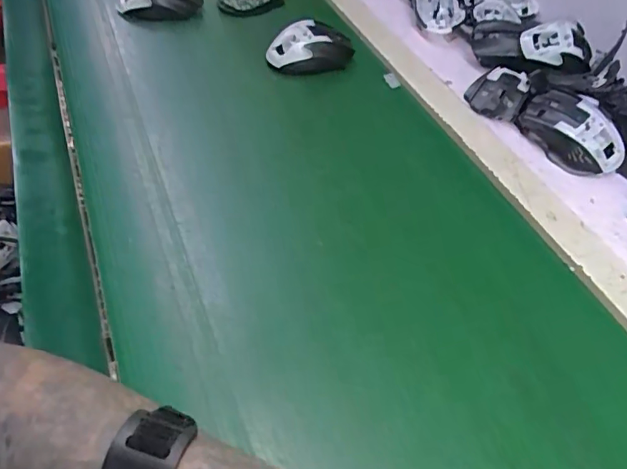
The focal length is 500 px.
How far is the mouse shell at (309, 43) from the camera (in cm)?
65.1
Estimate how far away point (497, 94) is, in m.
0.608
